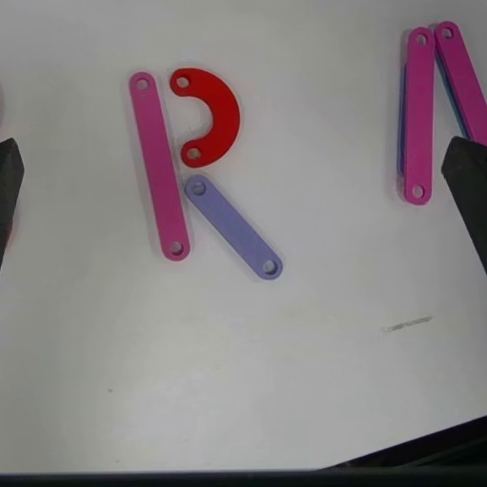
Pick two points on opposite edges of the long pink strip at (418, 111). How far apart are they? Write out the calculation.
True size ≈ 13.1 cm
Opposite edges: (416, 204), (420, 28)
Size in the image = √((420 - 416)² + (204 - 28)²) = 176 px
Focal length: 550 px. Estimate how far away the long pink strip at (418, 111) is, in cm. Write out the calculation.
Distance = focal length × true size / size in the image = 550 × 13.1 / 176 = 40.9 cm
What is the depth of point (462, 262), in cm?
38.8
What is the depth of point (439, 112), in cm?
40.3
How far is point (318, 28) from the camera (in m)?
0.400
